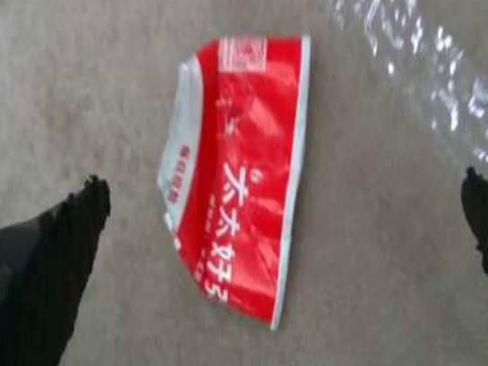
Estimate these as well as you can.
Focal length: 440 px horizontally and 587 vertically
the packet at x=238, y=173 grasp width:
9 cm
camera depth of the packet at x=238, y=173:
32 cm
